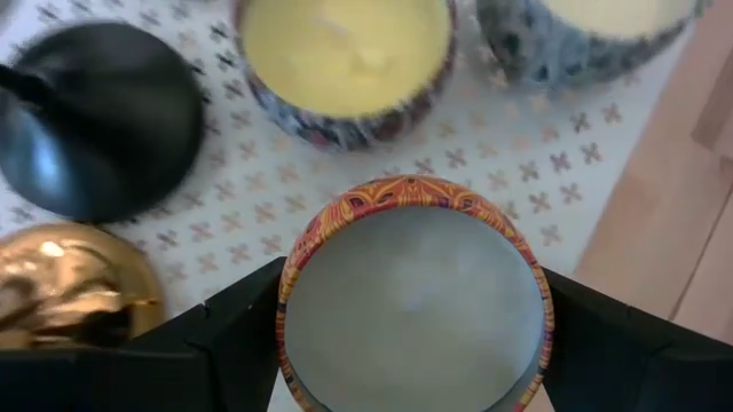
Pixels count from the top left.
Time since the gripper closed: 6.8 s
Q: In this picture, how far from the camera is the blue patterned tin at pixel 343,63? Give it in centimetres.
A: 10.4 cm.
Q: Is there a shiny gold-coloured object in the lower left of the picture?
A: Yes, there is a shiny gold-coloured object there.
Q: For this photo, is the surface at 389,395 or the point at pixel 538,172 closer to the camera?
A: The surface at 389,395.
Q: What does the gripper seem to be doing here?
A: It seems to be picking up or placing a round container with a colourful patterned rim.
Q: For this image, is the surface at 164,255 less than 6 cm away from the camera?
A: No.
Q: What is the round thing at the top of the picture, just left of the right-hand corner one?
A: It looks like a pale yellow candle in a patterned tin.
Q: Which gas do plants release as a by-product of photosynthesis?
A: Oxygen
Q: Please report the distance between the lens and the surface at 592,100. Give it in centimetres.
A: 12.7 cm.
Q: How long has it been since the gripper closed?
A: 6.8 seconds
